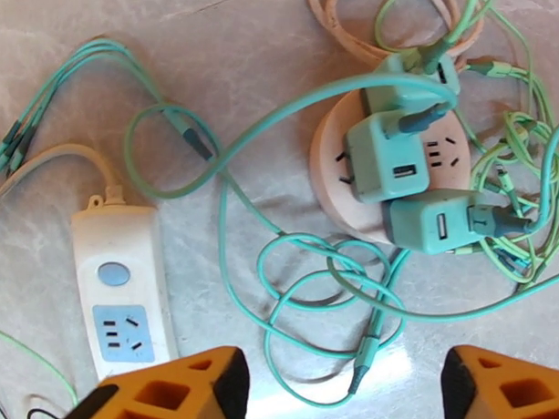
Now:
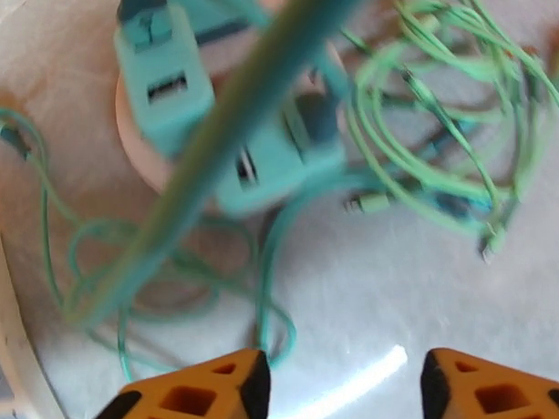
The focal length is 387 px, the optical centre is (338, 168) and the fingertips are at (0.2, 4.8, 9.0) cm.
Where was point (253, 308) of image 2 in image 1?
[371, 310]
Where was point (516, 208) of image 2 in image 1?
[543, 269]
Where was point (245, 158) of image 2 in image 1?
[445, 225]
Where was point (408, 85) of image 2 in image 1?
[500, 176]
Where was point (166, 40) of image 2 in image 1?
[405, 138]
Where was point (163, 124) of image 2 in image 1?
[399, 193]
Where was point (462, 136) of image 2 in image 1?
[522, 215]
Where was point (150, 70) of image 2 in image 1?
[394, 155]
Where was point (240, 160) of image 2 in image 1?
[442, 226]
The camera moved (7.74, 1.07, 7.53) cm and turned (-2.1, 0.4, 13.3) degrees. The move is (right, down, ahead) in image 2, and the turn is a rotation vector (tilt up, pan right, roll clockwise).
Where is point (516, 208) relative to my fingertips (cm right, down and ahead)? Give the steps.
In image 1: (543, 269)
Lens distortion: too large to triangulate
Estimated depth: about 19.6 cm
Right of the camera: about 9.8 cm
Down from the camera: about 2.2 cm
Offset = (right, down, depth) - fingertips = (9.8, 2.2, 19.6) - (0.2, 4.8, 9.0) = (9.6, -2.6, 10.6) cm
If I closed now, would that point be between the fingertips? no
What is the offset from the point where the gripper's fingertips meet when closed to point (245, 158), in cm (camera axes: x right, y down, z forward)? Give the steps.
In image 1: (445, 225)
Lens distortion: small
Without the rotation = (445, 225) rotated by (2.1, -0.4, -13.3) degrees = (450, 185)
Disparity in x = 450 - 245 = 205 px
Pixels from centre = 450 - 338 = 112 px
Depth = (focal length * move right - pixels from centre * move ahead) / disparity = (387 * 7.74 - 112 * 7.53) / 205 = (2995.38 - 843.36) / 205 = 2152.02 / 205 = 10.5 cm
Right of the camera = (x - centre x) * depth / focal length = (245 - 338) * 10.5 / 387 = -2.5 cm
Down from the camera = (y - centre y) * depth / focal length = (158 - 168) * 10.5 / 387 = -0.3 cm
Offset = (right, down, depth) - fingertips = (-2.5, -0.3, 10.5) - (0.2, 4.8, 9.0) = (-2.7, -5.1, 1.5) cm
If I closed now, would that point be between the fingertips? no
